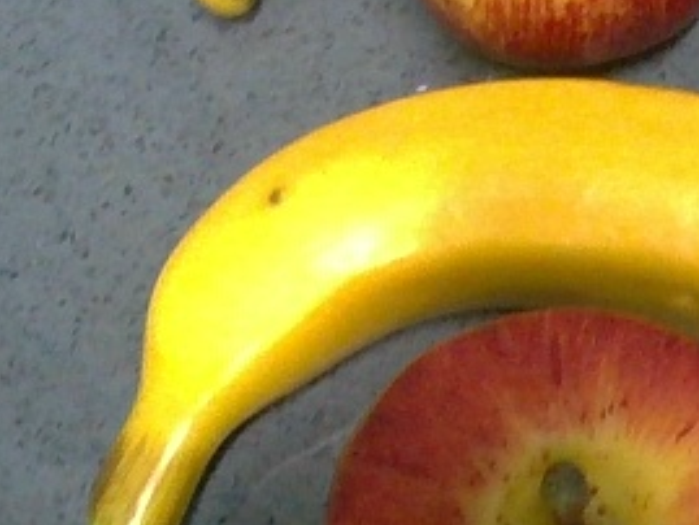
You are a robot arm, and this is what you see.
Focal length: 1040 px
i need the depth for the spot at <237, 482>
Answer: Approx. 19.6 centimetres
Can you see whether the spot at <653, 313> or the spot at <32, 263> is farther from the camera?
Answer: The spot at <32, 263>
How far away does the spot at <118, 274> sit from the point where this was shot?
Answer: Approx. 22.5 centimetres
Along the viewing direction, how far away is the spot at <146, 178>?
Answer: Approx. 23.7 centimetres
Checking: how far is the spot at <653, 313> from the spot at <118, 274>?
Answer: Approx. 11.3 centimetres
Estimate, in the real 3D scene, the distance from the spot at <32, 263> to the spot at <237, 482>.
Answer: Approx. 7.2 centimetres
